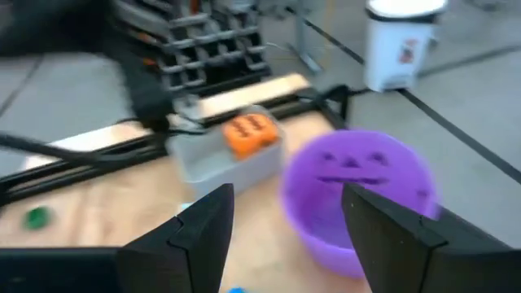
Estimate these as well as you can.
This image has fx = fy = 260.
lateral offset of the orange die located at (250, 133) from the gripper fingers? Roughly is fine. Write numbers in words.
Three centimetres left.
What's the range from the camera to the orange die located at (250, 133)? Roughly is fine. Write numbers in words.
Forty-eight centimetres.
